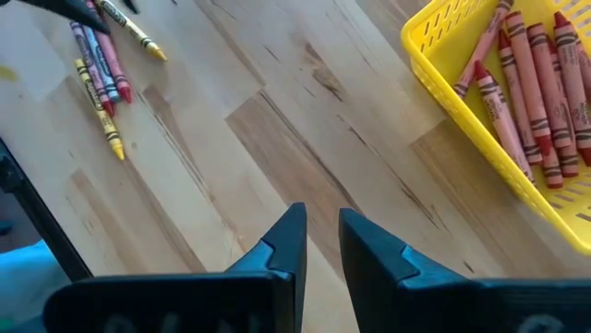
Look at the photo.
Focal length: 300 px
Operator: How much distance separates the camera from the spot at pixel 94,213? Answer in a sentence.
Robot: The spot at pixel 94,213 has a depth from the camera of 10.3 inches.
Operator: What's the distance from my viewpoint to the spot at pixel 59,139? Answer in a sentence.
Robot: The spot at pixel 59,139 appears at a camera distance of 10.4 inches.
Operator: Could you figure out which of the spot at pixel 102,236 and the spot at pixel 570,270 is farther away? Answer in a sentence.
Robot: As for the spot at pixel 102,236 and the spot at pixel 570,270, the farther away is the spot at pixel 102,236.
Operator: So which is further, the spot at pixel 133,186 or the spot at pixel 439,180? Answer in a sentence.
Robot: Ranking the spot at pixel 133,186 and the spot at pixel 439,180 by depth, the farther comes out as the spot at pixel 133,186.
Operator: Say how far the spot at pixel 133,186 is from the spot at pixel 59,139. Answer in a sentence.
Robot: Taking depth into account, the spot at pixel 133,186 and the spot at pixel 59,139 are 3.3 inches apart.
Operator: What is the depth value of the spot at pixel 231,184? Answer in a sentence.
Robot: The distance between the camera and the spot at pixel 231,184 comes out to 9.4 inches.
